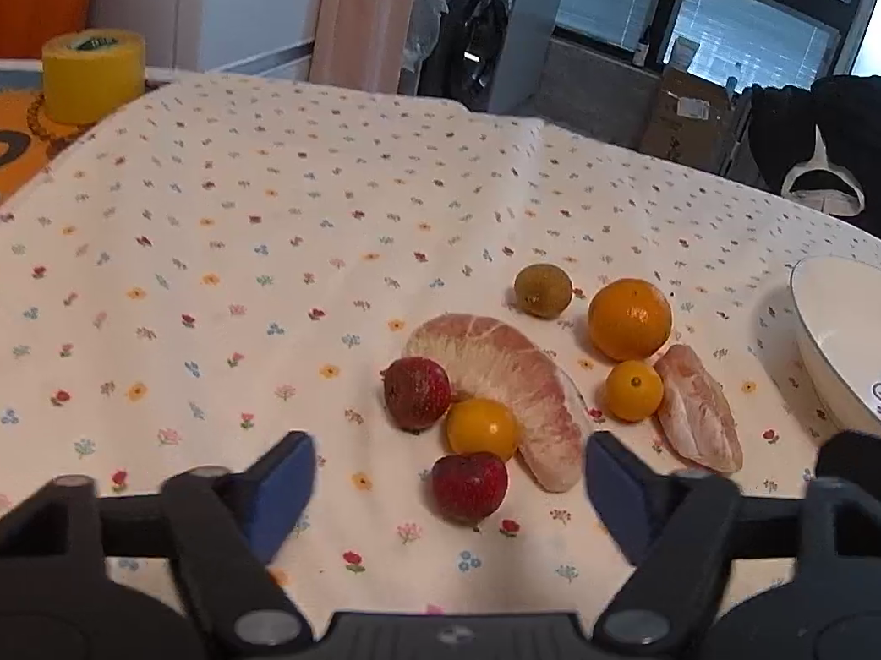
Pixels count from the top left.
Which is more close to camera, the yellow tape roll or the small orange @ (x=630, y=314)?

The small orange.

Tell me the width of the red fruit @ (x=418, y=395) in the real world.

That'd be about 2.4 centimeters.

